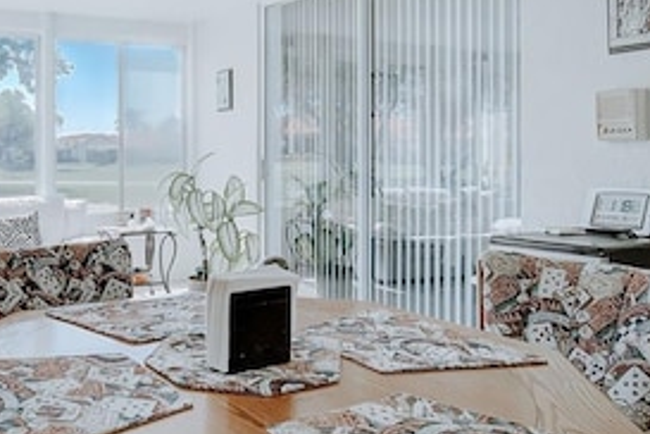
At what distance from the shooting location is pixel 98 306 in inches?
79.1

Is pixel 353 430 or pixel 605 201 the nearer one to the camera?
pixel 353 430

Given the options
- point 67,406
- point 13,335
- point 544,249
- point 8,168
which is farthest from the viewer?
point 8,168

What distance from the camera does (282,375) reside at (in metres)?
1.47

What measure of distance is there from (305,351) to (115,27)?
5321mm

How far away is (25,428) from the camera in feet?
3.62

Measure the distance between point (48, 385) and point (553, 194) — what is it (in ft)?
8.38

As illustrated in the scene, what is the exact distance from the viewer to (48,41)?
5.68 metres

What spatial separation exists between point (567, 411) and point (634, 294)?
2.01ft

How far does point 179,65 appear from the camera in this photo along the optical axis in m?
6.64

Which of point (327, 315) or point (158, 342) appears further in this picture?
point (327, 315)

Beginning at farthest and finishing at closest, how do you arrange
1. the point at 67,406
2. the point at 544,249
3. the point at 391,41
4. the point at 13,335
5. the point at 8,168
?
the point at 8,168 → the point at 391,41 → the point at 544,249 → the point at 13,335 → the point at 67,406

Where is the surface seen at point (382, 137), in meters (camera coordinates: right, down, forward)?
(0.31, -0.49, 4.30)

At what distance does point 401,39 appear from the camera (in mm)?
4109

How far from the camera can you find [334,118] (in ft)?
15.6

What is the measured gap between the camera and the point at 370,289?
14.7 ft

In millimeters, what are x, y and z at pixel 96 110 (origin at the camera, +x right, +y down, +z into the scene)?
(-2171, -1004, 6177)

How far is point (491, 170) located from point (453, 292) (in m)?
0.68

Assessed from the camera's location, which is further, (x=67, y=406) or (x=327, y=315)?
(x=327, y=315)

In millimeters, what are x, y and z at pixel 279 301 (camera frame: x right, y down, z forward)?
(-109, 182, 1540)

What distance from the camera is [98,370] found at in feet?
4.62

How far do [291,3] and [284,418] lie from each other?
172 inches

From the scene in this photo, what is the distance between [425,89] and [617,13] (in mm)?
1099
